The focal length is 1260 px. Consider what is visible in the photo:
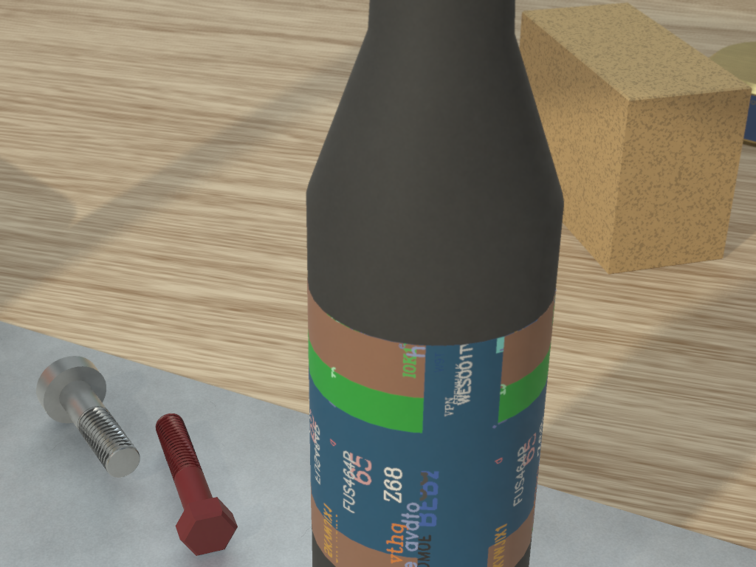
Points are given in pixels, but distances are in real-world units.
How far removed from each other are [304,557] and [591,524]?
0.092 m

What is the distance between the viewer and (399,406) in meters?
0.290

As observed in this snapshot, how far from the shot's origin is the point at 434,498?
0.992 feet

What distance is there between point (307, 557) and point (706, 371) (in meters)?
0.192

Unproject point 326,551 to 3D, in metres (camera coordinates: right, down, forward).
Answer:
(-0.013, 0.070, 0.329)

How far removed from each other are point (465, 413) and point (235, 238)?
313 mm

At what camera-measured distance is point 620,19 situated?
23.92 inches

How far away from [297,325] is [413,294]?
251mm

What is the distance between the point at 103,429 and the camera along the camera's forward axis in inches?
16.35

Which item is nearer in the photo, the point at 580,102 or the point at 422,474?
the point at 422,474

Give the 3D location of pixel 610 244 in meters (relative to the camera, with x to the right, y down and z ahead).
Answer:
(0.102, -0.017, 0.554)

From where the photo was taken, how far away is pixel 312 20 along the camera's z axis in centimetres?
85.9

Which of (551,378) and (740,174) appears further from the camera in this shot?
(740,174)

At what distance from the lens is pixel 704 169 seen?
1.795 ft

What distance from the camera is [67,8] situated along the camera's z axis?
874mm

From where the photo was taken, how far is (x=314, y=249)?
289 millimetres
